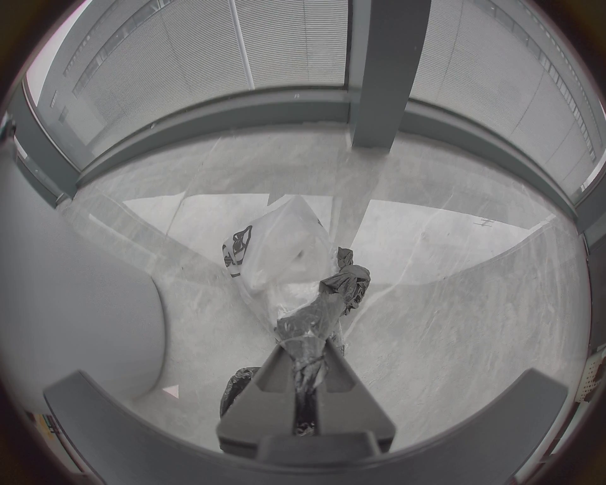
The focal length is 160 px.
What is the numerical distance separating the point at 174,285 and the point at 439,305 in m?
0.301

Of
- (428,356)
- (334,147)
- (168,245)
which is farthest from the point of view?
(334,147)

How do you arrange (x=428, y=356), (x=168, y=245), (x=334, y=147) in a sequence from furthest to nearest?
1. (x=334, y=147)
2. (x=168, y=245)
3. (x=428, y=356)

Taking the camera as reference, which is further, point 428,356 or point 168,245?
point 168,245

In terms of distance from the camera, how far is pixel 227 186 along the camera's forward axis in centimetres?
21.5

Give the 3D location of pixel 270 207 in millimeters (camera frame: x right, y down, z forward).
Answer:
(-40, -44, 196)

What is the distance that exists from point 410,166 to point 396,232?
5.57 inches

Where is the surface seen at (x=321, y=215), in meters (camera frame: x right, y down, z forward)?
(0.021, -0.033, 0.186)

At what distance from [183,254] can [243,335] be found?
0.411ft

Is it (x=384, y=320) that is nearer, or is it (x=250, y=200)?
(x=384, y=320)

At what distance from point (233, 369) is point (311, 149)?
0.298 metres

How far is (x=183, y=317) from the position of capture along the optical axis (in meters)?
0.152

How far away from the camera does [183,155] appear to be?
0.278 meters

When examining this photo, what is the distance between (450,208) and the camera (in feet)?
0.592

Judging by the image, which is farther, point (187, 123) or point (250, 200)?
point (187, 123)

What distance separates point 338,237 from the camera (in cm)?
17.4

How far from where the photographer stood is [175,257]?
0.180 m

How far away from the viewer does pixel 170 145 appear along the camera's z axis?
31.6 centimetres

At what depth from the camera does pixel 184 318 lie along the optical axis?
151 millimetres

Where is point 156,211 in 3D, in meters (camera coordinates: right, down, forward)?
(-0.247, -0.055, 0.216)

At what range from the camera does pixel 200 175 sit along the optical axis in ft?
0.769

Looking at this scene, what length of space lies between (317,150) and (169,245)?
259mm
